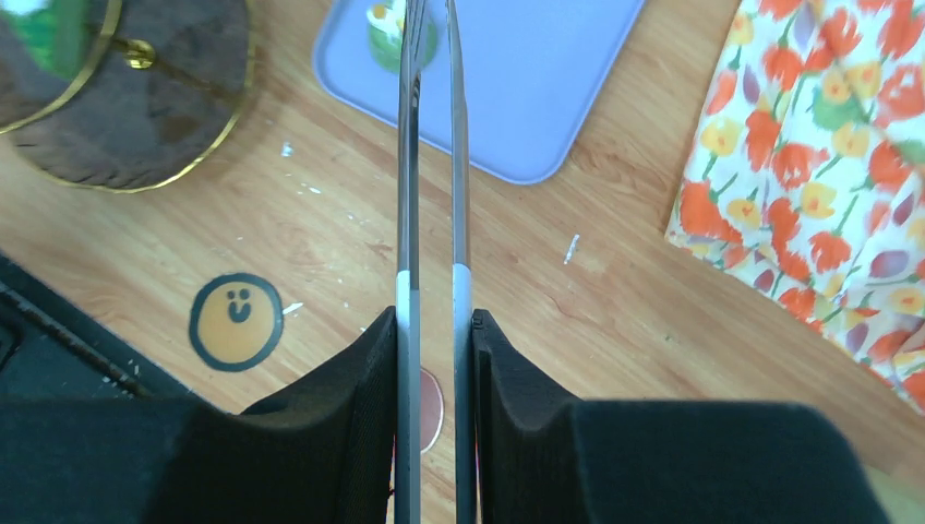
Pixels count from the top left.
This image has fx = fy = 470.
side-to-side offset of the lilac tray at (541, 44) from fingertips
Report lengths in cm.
7.2 cm right
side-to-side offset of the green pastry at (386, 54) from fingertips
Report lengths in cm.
5.0 cm left
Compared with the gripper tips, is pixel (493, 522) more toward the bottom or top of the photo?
bottom
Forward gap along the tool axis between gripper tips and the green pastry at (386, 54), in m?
approx. 0.272 m
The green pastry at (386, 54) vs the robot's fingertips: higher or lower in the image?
higher
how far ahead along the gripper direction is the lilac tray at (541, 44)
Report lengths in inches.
approx. 11.5 in
